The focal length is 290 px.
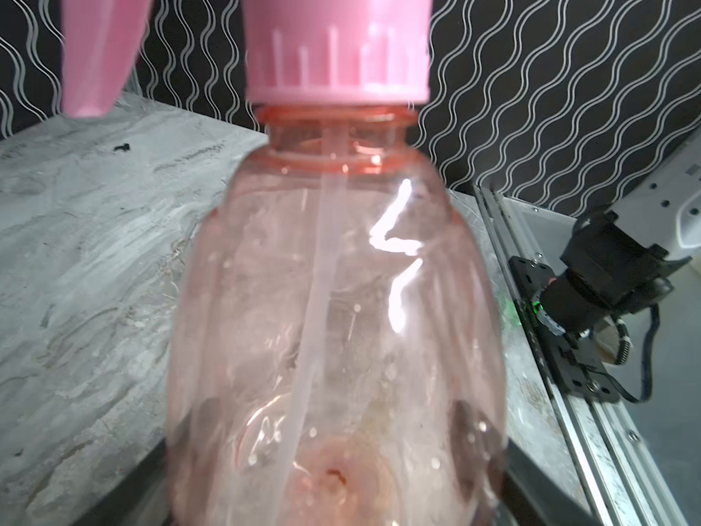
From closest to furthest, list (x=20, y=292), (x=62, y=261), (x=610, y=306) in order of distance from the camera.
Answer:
(x=20, y=292)
(x=62, y=261)
(x=610, y=306)

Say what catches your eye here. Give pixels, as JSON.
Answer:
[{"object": "clear dip tube", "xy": [317, 273]}]

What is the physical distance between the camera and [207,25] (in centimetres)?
48.0

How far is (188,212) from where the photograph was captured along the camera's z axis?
354 millimetres

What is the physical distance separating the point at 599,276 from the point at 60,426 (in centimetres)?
48.6

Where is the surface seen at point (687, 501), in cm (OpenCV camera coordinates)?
(32.0, 21.1, 30.3)

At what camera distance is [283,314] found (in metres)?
0.06

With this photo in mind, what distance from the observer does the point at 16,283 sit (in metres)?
0.25

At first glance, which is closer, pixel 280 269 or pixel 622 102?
pixel 280 269

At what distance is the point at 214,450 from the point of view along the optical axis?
0.263ft

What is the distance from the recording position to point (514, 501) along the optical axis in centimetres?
6.8

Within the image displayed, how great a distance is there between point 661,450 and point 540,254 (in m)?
0.27

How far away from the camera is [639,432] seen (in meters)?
0.33

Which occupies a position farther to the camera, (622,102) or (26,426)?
(622,102)

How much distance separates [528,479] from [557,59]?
58.7 cm

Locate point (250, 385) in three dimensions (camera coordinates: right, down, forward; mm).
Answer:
(-18, 21, 54)

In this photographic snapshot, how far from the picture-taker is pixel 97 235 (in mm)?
299

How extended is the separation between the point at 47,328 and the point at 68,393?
0.200ft
